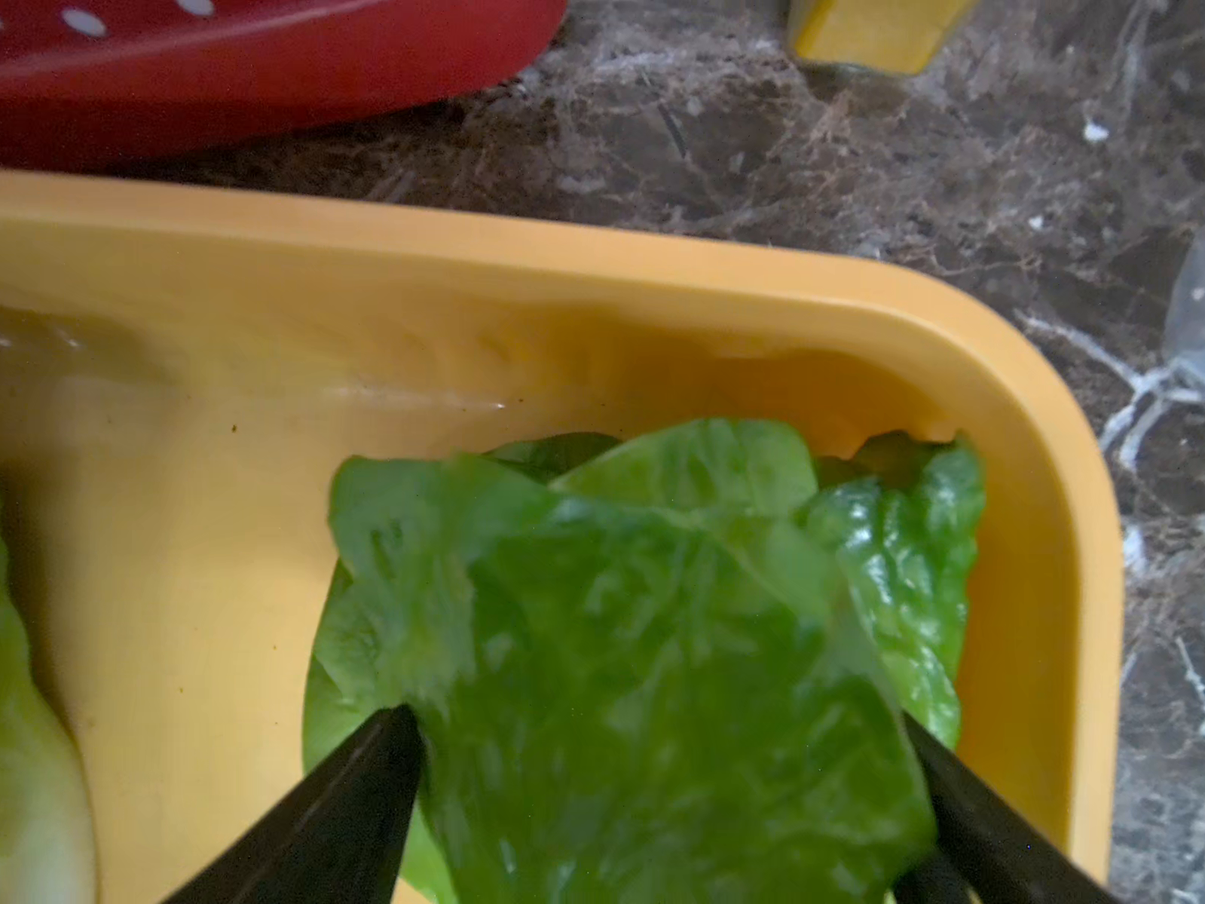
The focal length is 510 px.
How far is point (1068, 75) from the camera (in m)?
0.155
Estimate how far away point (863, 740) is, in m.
0.063
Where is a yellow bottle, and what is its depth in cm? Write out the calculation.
Position in the image: (886, 35)
Opposite edges: (788, 36), (946, 36)
Apparent size = 946 - 788 = 158 px
Physical size: about 4.2 cm
Depth = focal length * physical size / apparent size = 510 * 4.2 / 158 = 13.6 cm
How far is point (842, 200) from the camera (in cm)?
15.6
